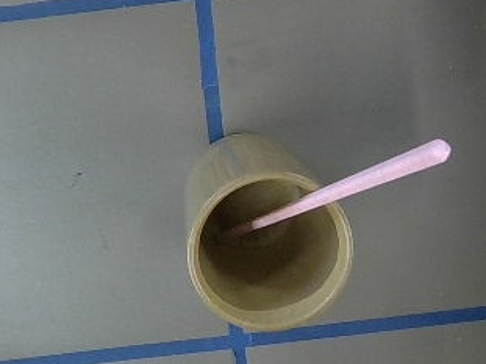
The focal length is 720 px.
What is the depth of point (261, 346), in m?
0.500
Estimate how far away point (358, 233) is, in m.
0.488
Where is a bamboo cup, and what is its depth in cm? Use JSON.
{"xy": [266, 258], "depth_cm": 44.8}
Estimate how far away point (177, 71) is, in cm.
46.9
